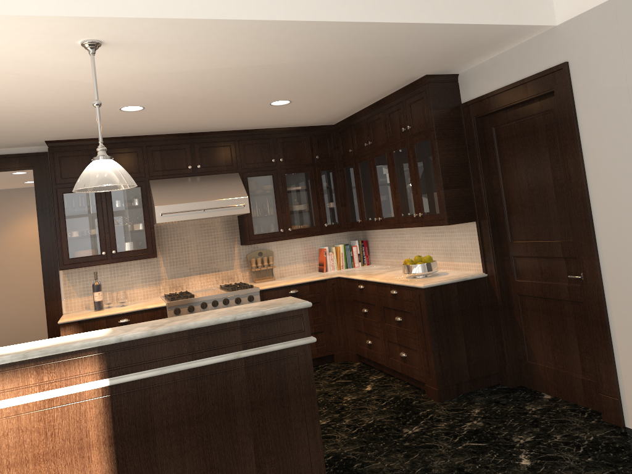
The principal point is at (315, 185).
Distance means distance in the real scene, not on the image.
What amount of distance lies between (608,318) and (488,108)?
1752 millimetres

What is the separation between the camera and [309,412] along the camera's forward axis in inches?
111

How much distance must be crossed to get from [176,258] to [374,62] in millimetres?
3197

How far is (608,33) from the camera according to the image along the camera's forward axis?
10.7 ft

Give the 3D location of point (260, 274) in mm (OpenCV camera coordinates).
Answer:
(-614, 994, 6056)

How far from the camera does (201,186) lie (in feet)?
18.4

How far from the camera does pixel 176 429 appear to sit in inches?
102

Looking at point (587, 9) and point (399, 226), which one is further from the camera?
point (399, 226)

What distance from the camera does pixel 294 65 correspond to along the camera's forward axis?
3774 millimetres

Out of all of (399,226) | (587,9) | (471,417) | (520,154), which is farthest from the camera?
(399,226)

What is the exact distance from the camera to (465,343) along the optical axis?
172 inches

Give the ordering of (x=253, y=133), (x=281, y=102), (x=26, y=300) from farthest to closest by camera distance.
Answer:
(x=26, y=300) → (x=253, y=133) → (x=281, y=102)

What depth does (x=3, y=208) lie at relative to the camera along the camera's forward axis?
8.44 meters

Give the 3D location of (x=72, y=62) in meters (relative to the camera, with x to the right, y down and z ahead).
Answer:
(-1.41, -0.71, 3.16)

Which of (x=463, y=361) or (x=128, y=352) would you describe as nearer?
(x=128, y=352)

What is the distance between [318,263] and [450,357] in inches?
94.3

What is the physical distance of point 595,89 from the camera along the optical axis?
11.1 ft

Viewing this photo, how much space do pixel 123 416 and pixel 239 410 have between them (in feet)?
1.79

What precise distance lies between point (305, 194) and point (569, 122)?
10.4ft

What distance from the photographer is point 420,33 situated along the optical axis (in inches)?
135

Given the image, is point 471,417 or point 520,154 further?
point 520,154

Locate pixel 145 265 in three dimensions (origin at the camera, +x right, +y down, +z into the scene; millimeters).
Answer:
(-1799, 845, 5744)

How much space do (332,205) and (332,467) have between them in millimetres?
3280
